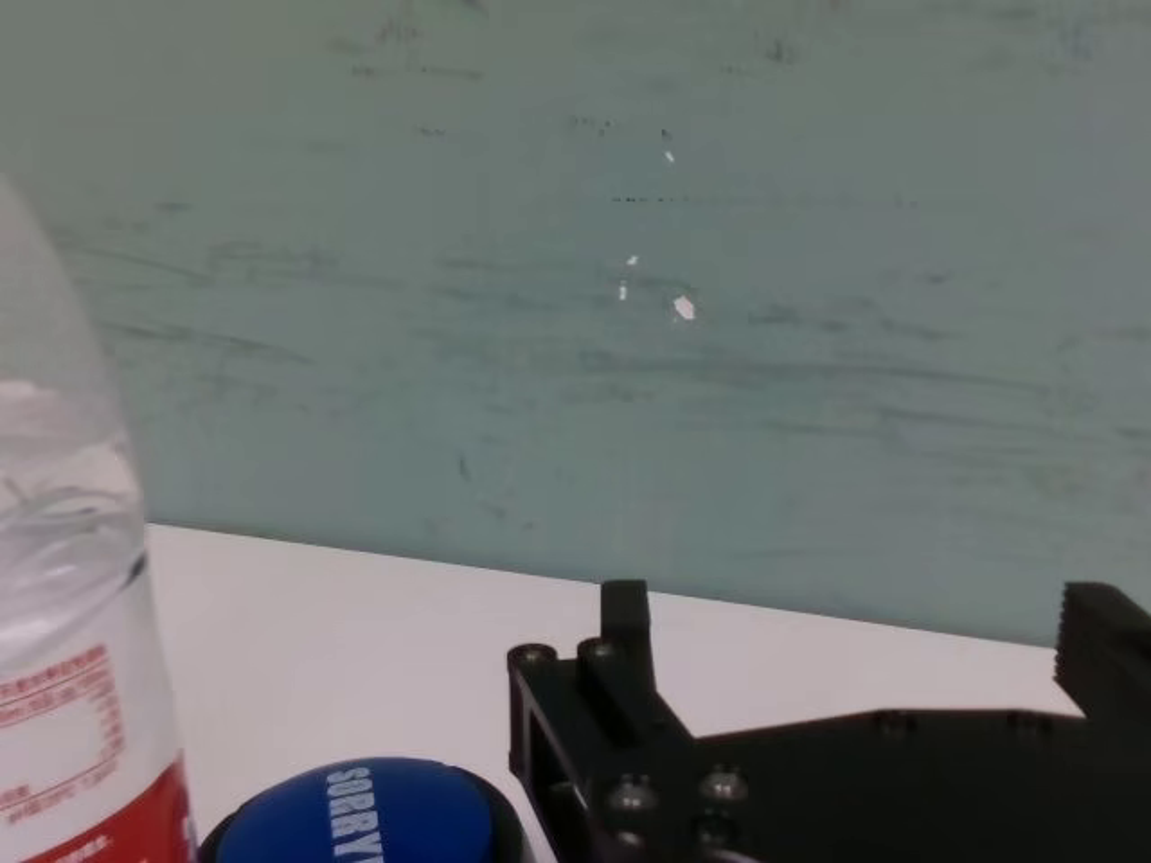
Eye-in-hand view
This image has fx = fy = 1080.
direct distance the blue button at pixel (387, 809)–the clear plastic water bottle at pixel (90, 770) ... 10.2cm
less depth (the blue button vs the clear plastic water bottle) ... the clear plastic water bottle
